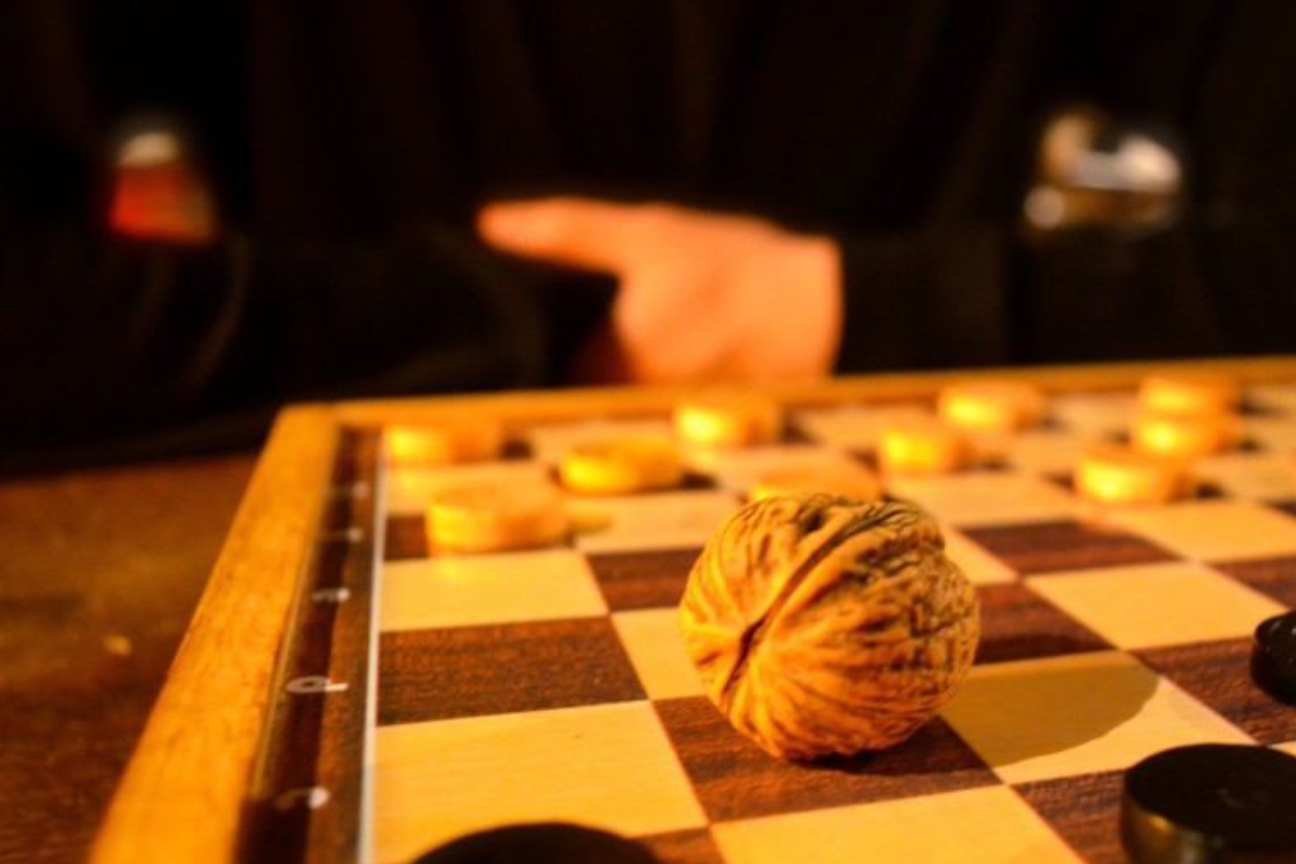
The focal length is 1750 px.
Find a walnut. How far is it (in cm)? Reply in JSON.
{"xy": [827, 624], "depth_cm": 20.8}
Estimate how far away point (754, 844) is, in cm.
19.9
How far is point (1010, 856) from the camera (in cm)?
19.8
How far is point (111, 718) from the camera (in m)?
0.26
